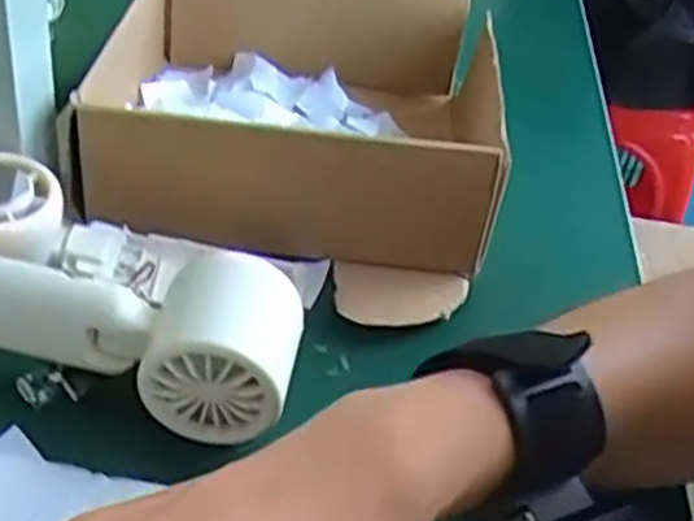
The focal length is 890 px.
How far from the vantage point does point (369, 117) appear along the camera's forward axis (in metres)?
0.55

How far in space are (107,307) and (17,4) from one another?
0.13 metres

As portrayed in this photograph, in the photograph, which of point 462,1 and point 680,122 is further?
point 680,122

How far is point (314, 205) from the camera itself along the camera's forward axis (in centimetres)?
41.8

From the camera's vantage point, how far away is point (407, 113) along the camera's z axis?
23.16 inches

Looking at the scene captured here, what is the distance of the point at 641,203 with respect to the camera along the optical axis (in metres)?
1.54

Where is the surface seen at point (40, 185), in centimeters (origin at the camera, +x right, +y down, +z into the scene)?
(-13.2, -3.2, 37.8)

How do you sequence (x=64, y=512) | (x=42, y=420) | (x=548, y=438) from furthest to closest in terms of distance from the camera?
1. (x=42, y=420)
2. (x=64, y=512)
3. (x=548, y=438)

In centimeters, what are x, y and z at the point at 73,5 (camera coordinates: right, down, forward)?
(-29.2, -27.2, 93.7)

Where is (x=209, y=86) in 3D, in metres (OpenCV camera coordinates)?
(-0.087, -0.109, 0.556)

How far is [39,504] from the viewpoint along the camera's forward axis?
303 millimetres

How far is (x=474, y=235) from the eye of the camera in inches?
16.86

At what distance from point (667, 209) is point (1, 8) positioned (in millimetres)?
1379

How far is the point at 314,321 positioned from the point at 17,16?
0.592ft

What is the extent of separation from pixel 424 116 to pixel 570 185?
21.5 centimetres

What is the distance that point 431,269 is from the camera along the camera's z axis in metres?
0.44

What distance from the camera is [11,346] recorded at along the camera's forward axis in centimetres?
34.6

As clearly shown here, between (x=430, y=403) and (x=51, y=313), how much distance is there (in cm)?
15.3

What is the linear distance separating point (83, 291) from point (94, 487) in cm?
7.2

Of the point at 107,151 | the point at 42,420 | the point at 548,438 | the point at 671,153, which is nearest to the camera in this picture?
the point at 548,438

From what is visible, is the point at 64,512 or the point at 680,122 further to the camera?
the point at 680,122

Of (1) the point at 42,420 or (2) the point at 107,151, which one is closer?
(1) the point at 42,420

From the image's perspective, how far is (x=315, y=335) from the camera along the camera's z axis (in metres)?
0.40
